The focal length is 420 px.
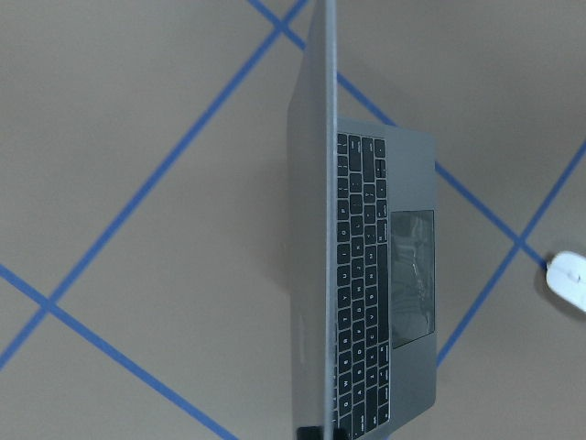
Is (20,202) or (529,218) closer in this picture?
(20,202)

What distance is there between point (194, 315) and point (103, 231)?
0.135 meters

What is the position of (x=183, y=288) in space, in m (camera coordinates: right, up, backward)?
(-0.122, -0.074, -0.476)

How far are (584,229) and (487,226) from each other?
0.143 meters

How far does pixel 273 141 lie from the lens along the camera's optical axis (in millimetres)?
496

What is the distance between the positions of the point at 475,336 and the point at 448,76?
329 millimetres

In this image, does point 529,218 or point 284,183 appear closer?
point 284,183

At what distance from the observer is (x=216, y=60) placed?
48.7cm

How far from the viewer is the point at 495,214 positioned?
0.543 metres

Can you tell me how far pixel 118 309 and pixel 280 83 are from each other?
1.029ft

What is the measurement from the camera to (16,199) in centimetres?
44.7

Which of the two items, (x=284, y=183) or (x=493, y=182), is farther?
(x=493, y=182)

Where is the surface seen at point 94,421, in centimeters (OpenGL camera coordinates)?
(-21.4, -21.6, -45.8)

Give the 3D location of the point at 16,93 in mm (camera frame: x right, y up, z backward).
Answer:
(-293, 137, -449)

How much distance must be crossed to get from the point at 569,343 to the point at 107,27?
684mm

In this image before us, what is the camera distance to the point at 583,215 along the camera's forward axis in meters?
0.565

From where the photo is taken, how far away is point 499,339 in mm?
540

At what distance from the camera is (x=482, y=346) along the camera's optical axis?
0.536 metres

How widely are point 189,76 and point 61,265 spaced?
0.249 m

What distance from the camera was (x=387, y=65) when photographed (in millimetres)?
519

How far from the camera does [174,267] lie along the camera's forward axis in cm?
47.4
